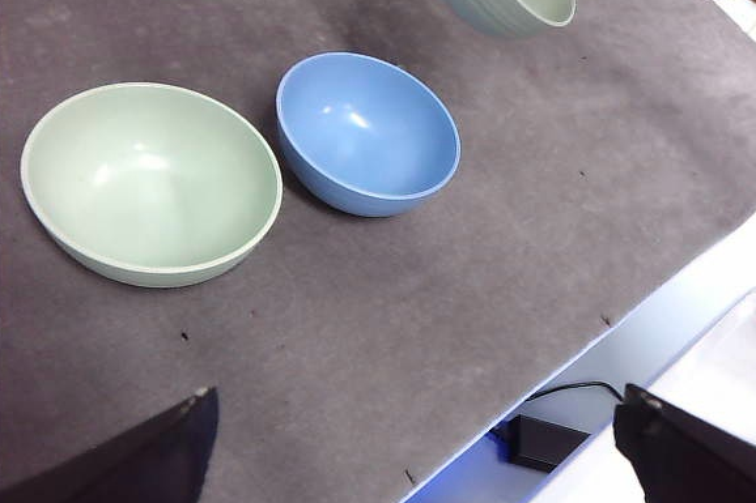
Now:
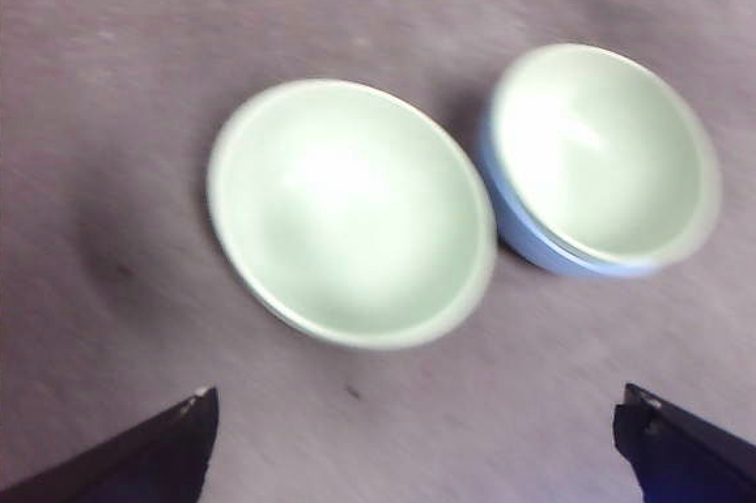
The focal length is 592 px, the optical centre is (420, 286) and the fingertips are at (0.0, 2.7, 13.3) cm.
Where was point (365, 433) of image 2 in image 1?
[198, 366]
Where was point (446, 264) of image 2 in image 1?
[253, 213]
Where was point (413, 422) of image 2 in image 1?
[243, 352]
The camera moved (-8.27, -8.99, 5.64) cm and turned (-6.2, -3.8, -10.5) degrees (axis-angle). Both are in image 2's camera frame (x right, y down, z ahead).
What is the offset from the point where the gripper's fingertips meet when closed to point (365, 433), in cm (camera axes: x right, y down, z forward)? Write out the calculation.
Same point in image 1: (198, 366)
Lens distortion: small
With the camera's turn undone = (198, 366) rotated by (6.2, 3.8, 10.5) degrees = (238, 264)
Disparity in y = 264 - 433 = -169 px
Pixels from centre = 264 - 286 = -22 px
Depth = (focal length * move down - pixels from centre * move ahead) / disparity = (592 * (-8.99) - (-22) * 5.64) / (-169) = (-5322.08 - (-124.08)) / (-169) = -5198 / (-169) = 30.8 cm
Right of the camera = (x - centre x) * depth / focal length = (365 - 420) * 30.8 / 592 = -2.9 cm
Down from the camera = (y - centre y) * depth / focal length = (433 - 286) * 30.8 / 592 = 7.6 cm
From the fingertips = (right, down, depth) - fingertips = (-2.9, 7.6, 30.8) - (0.0, 2.7, 13.3) = (-2.9, 4.9, 17.5) cm
Between the fingers? no
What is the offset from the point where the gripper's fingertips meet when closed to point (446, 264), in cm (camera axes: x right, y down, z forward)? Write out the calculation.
Same point in image 1: (253, 213)
Lens distortion: small
With the camera's turn undone = (253, 213) rotated by (6.2, 3.8, 10.5) degrees = (313, 123)
Disparity in y = 123 - 264 = -141 px
Pixels from centre = 123 - 286 = -163 px
Depth = (focal length * move down - pixels from centre * move ahead) / disparity = (592 * (-8.99) - (-163) * 5.64) / (-141) = (-5322.08 - (-919.32)) / (-141) = -4402.76 / (-141) = 31.2 cm
Right of the camera = (x - centre x) * depth / focal length = (446 - 420) * 31.2 / 592 = 1.4 cm
Down from the camera = (y - centre y) * depth / focal length = (264 - 286) * 31.2 / 592 = -1.2 cm
From the fingertips = (right, down, depth) - fingertips = (1.4, -1.2, 31.2) - (0.0, 2.7, 13.3) = (1.4, -3.9, 17.9) cm
Between the fingers? no
